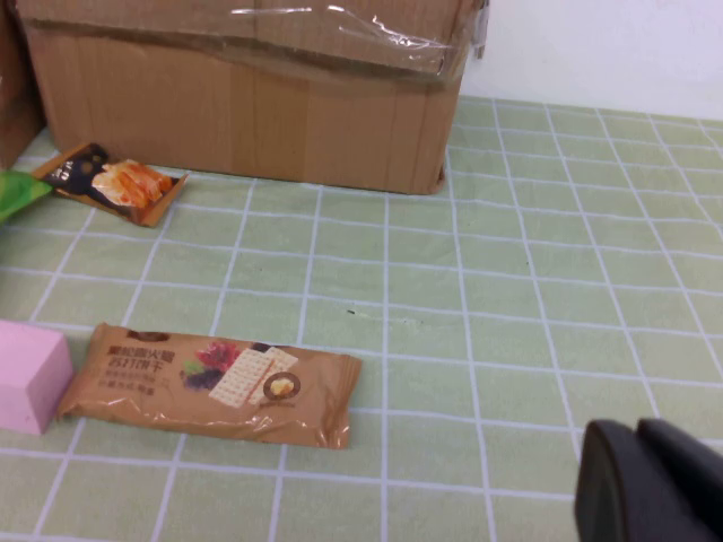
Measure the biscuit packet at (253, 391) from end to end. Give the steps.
Real size ≈ 12.8 cm
Edge pixels: (81, 370), (348, 403)
Size in the image = √((348 - 81)² + (403 - 370)²) = 269 px
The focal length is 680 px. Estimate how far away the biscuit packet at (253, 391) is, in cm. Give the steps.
Distance from the camera = focal length × real size / size in the image = 680 × 12.8 / 269 = 32.4 cm
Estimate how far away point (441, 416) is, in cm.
34.9
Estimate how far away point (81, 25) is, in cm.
42.2
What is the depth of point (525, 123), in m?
0.60
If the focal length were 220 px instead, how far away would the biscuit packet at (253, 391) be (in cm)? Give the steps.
Distance from the camera = focal length × real size / size in the image = 220 × 12.8 / 269 = 10.5 cm
